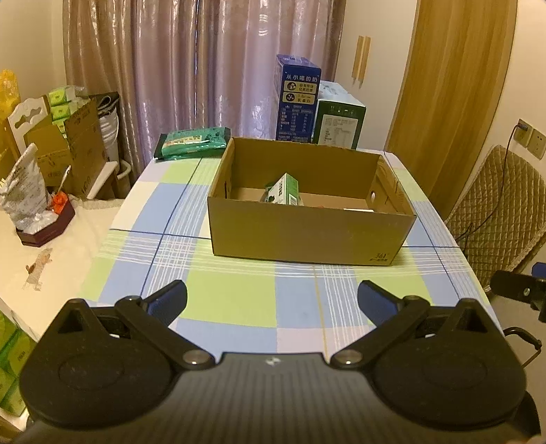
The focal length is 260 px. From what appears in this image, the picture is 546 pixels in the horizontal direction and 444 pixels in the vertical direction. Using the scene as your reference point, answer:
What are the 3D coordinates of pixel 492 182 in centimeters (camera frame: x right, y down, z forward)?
(82.8, -14.6, 71.4)

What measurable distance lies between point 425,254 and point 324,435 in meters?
0.566

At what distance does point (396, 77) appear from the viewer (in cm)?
70.7

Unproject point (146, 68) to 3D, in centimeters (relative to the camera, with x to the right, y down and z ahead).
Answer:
(-81.1, -98.2, 130.8)

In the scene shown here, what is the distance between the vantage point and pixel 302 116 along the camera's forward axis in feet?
1.983

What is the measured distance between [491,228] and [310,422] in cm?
105.3

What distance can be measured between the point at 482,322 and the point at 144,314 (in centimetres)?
11.9

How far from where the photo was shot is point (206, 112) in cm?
155.9

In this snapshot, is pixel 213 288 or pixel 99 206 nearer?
pixel 213 288

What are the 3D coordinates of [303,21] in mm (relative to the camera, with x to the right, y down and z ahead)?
(168, -1103, 1109)

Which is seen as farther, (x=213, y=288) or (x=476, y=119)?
(x=476, y=119)

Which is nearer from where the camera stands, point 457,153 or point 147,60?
point 457,153

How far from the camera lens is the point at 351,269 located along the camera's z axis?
0.459 metres

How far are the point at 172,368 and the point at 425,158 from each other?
3.442 ft

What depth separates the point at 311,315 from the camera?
0.384 m

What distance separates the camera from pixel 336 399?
1.83 inches

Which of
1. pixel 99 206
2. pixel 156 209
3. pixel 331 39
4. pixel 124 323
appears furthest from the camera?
pixel 331 39

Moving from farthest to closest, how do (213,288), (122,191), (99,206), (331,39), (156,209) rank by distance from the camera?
(122,191) > (331,39) > (99,206) > (156,209) > (213,288)

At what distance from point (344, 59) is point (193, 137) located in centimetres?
93.0

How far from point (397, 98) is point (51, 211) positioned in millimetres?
1428

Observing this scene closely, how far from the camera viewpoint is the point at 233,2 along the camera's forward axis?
1.078 m

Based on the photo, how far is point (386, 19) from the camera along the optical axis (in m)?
0.671

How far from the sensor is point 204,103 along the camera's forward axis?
1514 mm
